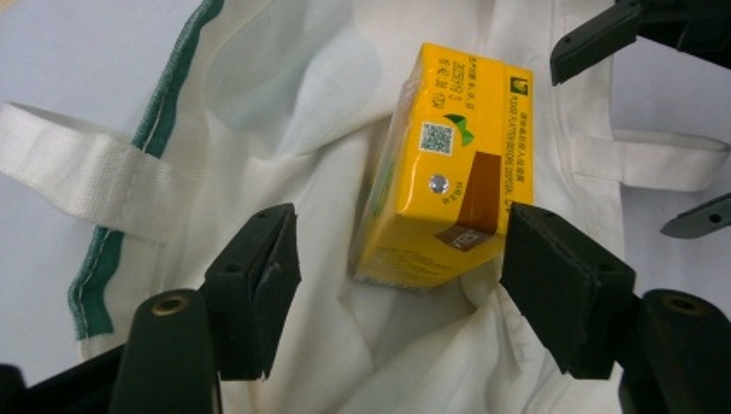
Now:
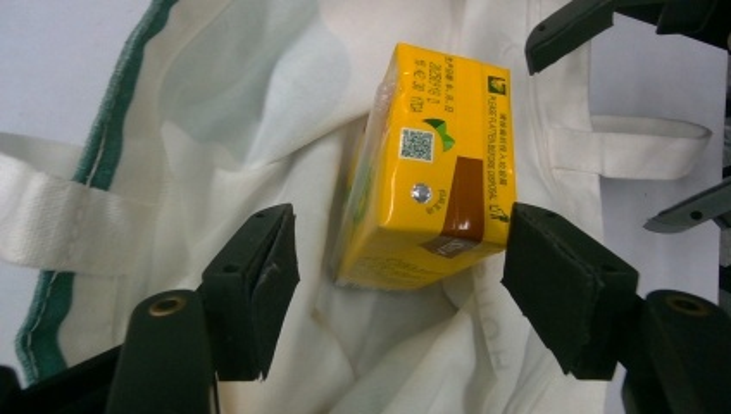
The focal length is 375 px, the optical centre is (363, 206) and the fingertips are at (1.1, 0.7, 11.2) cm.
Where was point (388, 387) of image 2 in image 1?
[408, 378]
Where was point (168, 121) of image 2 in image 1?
[208, 107]
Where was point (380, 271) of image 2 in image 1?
[397, 265]
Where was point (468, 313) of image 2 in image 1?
[490, 307]
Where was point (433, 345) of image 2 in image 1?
[453, 340]
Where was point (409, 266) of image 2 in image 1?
[425, 260]
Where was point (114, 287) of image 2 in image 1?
[154, 254]
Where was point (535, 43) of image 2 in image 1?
[559, 55]
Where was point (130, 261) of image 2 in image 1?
[171, 230]
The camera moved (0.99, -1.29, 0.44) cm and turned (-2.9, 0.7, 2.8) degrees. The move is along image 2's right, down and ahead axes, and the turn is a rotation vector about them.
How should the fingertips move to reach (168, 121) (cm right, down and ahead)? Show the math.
In image 1: (208, 107)
Lens distortion: small
Without the rotation = (208, 107) rotated by (2.9, -0.7, -2.8) degrees = (195, 94)
Disparity in x = 195 - 168 = 27 px
Pixels from centre = 195 - 363 = -168 px
Depth = (focal length * move right - pixels from centre * move ahead) / disparity = (375 * 0.99 - (-168) * 0.44) / 27 = (371.25 - (-73.92)) / 27 = 445.17 / 27 = 16.5 cm
Right of the camera = (x - centre x) * depth / focal length = (168 - 363) * 16.5 / 375 = -8.6 cm
Down from the camera = (y - centre y) * depth / focal length = (121 - 206) * 16.5 / 375 = -3.7 cm
From the fingertips = (right, down, depth) - fingertips = (-8.6, -3.7, 16.5) - (1.1, 0.7, 11.2) = (-9.7, -4.4, 5.3) cm
Between the fingers? no
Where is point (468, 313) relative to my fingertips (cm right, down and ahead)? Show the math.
In image 1: (490, 307)
Lens distortion: small
Without the rotation = (490, 307) rotated by (2.9, -0.7, -2.8) degrees = (488, 280)
Disparity in y = 280 - 313 = -33 px
Pixels from centre = 280 - 206 = 74 px
Depth = (focal length * move down - pixels from centre * move ahead) / disparity = (375 * (-1.29) - 74 * 0.44) / (-33) = (-483.75 - 32.56) / (-33) = -516.31 / (-33) = 15.6 cm
Right of the camera = (x - centre x) * depth / focal length = (468 - 363) * 15.6 / 375 = 4.4 cm
Down from the camera = (y - centre y) * depth / focal length = (313 - 206) * 15.6 / 375 = 4.5 cm
From the fingertips = (right, down, depth) - fingertips = (4.4, 4.5, 15.6) - (1.1, 0.7, 11.2) = (3.3, 3.8, 4.4) cm
Between the fingers? no
